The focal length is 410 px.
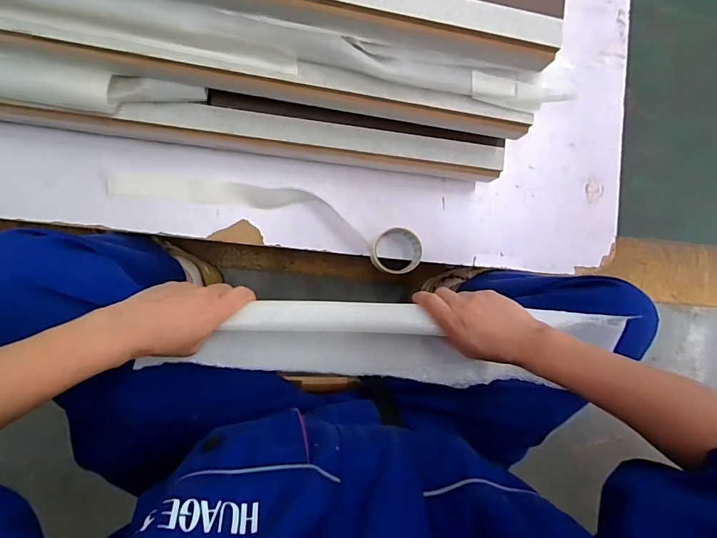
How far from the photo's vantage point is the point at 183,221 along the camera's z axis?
716 mm

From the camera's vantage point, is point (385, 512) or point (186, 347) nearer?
point (385, 512)

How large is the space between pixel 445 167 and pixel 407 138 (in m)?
0.097

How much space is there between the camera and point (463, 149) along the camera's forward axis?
70.0 cm

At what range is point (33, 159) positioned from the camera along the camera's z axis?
686mm

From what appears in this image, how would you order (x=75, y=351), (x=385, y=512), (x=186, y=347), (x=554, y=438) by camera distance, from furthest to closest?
(x=554, y=438)
(x=186, y=347)
(x=75, y=351)
(x=385, y=512)

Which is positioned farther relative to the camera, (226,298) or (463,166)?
(463,166)

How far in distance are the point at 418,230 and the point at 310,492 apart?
55.1 cm

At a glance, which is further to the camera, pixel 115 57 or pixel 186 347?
pixel 115 57

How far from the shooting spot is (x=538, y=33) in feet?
1.724

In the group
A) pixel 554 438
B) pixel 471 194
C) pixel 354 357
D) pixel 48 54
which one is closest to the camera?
pixel 354 357

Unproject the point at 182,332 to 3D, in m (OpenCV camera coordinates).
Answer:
(-0.172, 0.061, 0.405)

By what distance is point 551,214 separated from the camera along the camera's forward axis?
0.800 metres

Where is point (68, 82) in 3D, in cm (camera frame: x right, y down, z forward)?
(-41.5, -26.9, 58.8)

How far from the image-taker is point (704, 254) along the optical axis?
1033 millimetres

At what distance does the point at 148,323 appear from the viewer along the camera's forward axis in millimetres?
387

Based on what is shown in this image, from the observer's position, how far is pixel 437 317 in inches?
18.51

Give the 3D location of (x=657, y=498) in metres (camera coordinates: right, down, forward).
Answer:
(0.200, 0.153, 0.279)

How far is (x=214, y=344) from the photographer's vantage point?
45.2cm

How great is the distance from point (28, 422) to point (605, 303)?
1059 mm

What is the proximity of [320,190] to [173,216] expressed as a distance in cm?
26.0

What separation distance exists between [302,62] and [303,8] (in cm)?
6.8

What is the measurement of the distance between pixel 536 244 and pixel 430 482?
605mm
